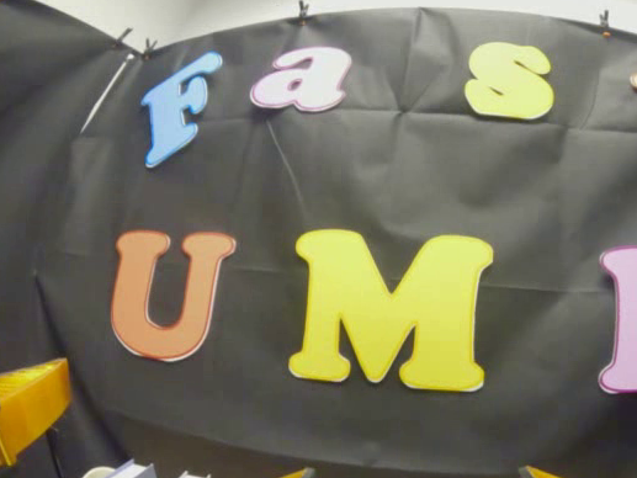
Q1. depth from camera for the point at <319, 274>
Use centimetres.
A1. 74.3 centimetres from the camera.

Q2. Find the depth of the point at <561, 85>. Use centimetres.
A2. I'd estimate 72.1 centimetres.

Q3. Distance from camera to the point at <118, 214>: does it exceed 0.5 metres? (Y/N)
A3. Y.

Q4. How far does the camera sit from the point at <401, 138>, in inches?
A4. The camera is 30.6 inches from the point at <401, 138>.

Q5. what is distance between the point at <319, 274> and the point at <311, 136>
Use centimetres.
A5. It's about 32.8 centimetres.

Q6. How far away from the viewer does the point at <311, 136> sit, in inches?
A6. It's 32.6 inches away.

